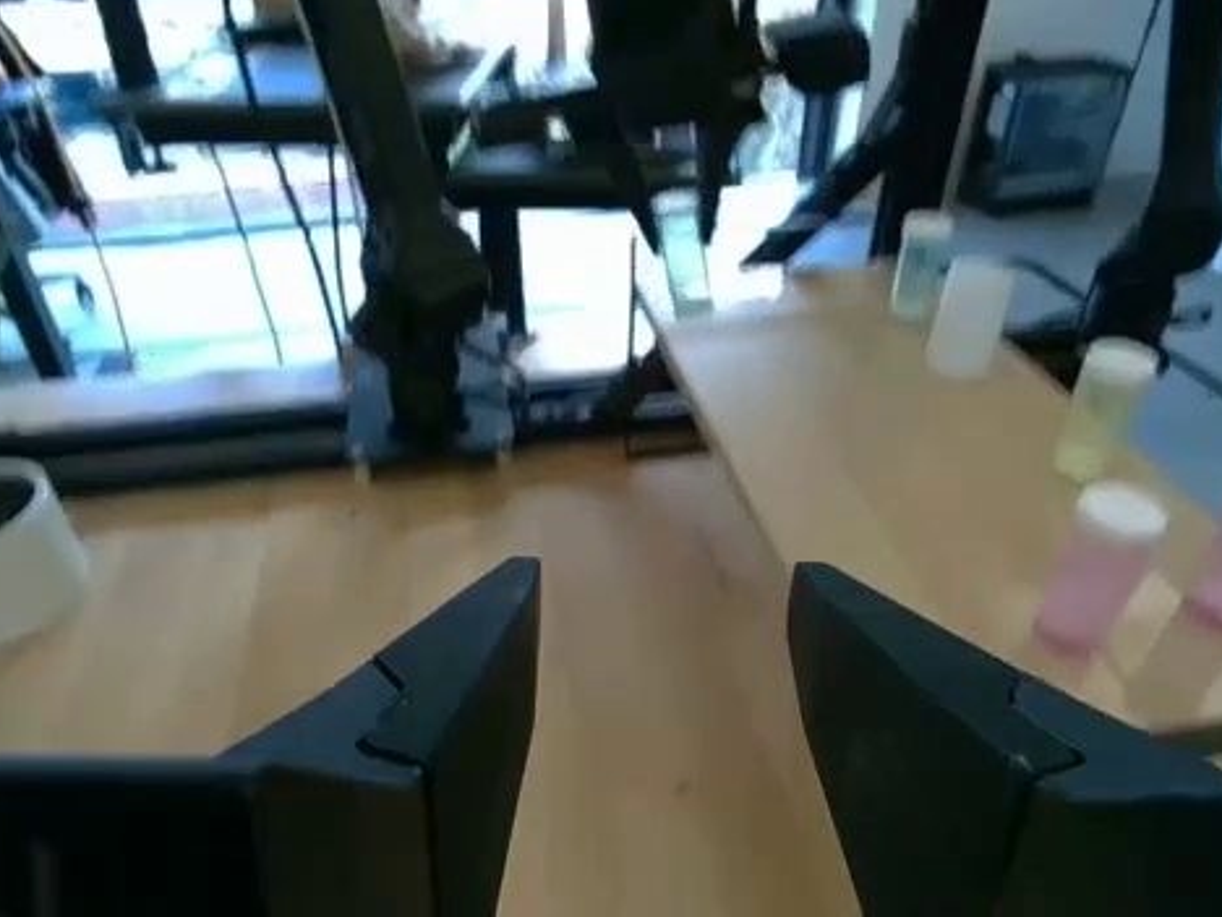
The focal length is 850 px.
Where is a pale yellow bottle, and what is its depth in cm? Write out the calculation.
Pixel: (1121, 364)
Opposite edges: (1068, 476), (1130, 341)
Size in pixels = sqrt((1130 - 1068)**2 + (476 - 341)**2) = 149 px
Actual size ~ 6.6 cm
Depth = focal length * actual size / size in pixels = 850 * 6.6 / 149 = 37.7 cm
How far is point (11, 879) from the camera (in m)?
0.04
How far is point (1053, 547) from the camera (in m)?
0.35
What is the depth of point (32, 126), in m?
2.03
